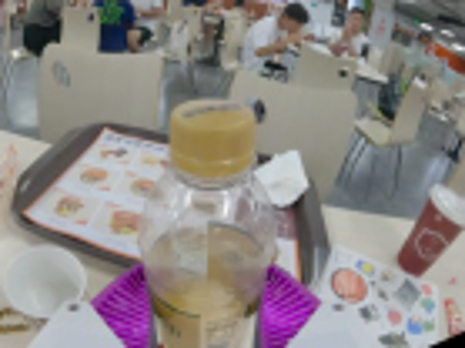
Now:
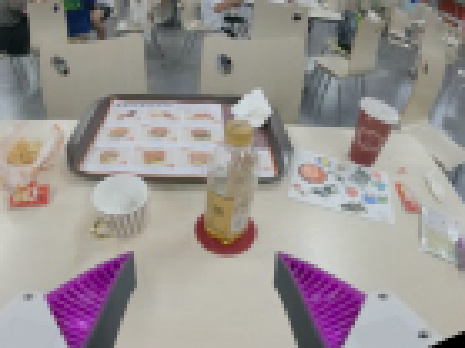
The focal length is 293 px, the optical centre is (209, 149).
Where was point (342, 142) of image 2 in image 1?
[391, 239]
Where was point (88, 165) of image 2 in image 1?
[37, 212]
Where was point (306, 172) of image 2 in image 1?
[340, 282]
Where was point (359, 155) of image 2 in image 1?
[411, 262]
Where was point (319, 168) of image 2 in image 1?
[358, 278]
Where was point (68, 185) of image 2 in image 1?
[6, 232]
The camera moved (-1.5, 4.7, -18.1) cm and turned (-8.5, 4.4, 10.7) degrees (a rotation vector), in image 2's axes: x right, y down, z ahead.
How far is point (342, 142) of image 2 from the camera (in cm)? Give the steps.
Match in image 1: (391, 239)
Lens distortion: too large to triangulate
Depth by eye ≈ 62.6 cm
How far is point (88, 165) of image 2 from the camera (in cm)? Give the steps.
Match in image 1: (37, 212)
Lens distortion: too large to triangulate
Depth by eye ≈ 51.4 cm
